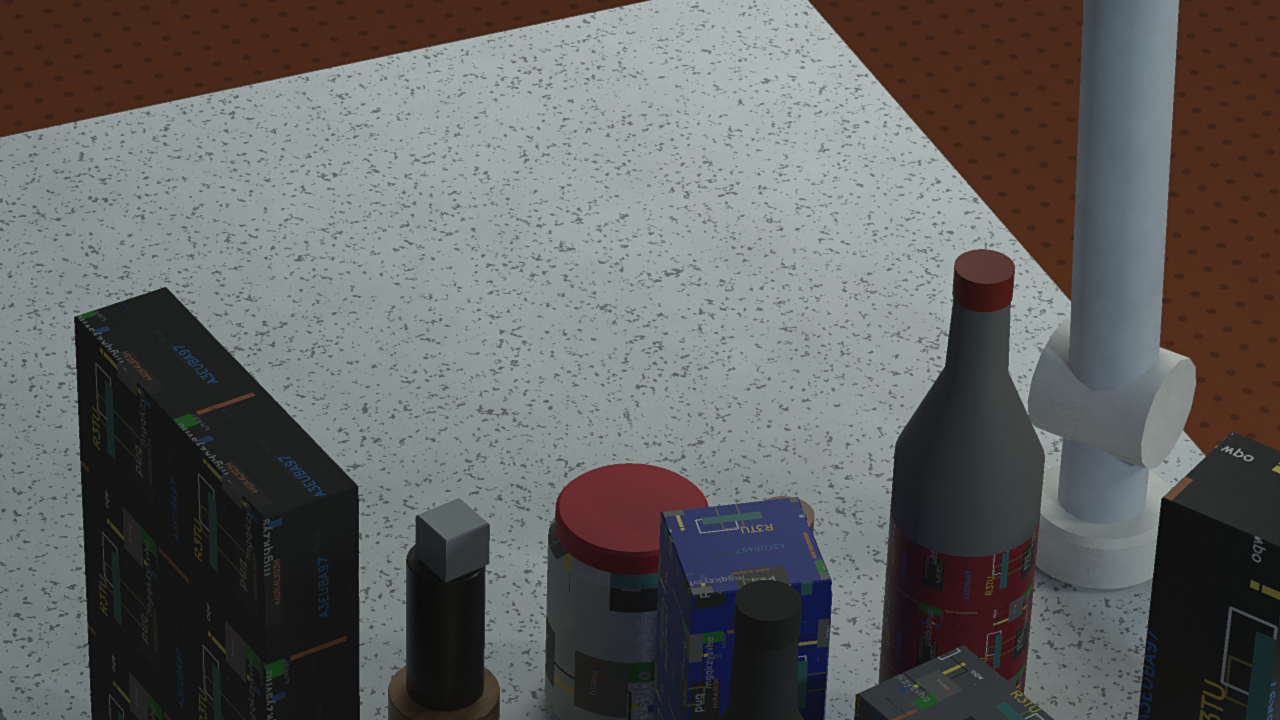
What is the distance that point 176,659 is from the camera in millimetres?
2571

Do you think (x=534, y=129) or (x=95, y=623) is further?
(x=534, y=129)

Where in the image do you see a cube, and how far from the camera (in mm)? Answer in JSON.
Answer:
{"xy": [452, 540], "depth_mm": 2612}

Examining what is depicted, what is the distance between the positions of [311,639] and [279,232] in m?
0.679

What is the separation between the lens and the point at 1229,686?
2.627 metres

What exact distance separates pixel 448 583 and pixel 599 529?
10.1 centimetres

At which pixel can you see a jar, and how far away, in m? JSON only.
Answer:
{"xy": [607, 589], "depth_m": 2.684}

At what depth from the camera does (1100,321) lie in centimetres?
277.5

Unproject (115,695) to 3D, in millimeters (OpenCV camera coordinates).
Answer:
(-265, 170, 2658)

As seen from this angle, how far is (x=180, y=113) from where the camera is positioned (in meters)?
3.227

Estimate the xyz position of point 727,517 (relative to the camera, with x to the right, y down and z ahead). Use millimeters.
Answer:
(43, 77, 2565)

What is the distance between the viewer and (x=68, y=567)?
285.7 cm

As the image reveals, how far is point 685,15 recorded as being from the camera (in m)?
3.336

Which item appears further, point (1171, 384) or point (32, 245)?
point (32, 245)

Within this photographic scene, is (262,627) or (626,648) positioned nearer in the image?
(262,627)

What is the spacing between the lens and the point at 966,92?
4.829 metres

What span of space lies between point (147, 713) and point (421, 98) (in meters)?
0.717

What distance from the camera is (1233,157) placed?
475.3 cm

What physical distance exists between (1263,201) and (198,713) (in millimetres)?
2286
